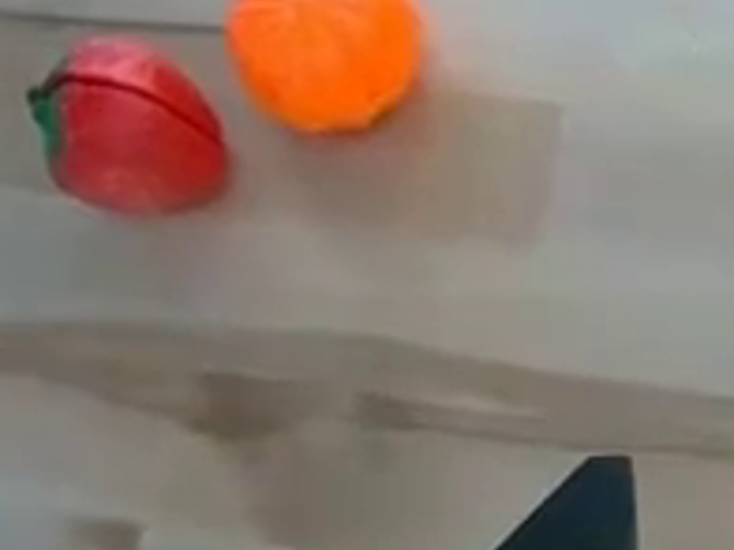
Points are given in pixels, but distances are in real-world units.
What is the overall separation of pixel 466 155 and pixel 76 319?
0.120m

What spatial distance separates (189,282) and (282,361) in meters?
0.037

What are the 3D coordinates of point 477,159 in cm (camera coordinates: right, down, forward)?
(3.2, -3.3, 34.6)

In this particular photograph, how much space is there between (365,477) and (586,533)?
250mm

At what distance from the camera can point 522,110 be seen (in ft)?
1.134

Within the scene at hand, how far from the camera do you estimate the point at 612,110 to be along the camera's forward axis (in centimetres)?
33.7

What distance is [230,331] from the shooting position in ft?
1.168

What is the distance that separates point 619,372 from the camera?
31.8 cm

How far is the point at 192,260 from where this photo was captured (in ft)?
1.199

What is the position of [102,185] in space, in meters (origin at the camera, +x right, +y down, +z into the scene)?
(-0.067, -0.024, 0.346)

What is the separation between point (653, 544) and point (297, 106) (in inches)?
5.88

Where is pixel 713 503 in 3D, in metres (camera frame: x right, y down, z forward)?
(0.088, 0.059, 0.302)

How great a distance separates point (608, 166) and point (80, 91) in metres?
0.140

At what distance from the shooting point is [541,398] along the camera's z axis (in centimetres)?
32.4

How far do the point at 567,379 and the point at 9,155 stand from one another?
0.182 metres

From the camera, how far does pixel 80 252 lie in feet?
1.236

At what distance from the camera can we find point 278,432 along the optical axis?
13.55 inches

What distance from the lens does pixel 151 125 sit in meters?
0.343
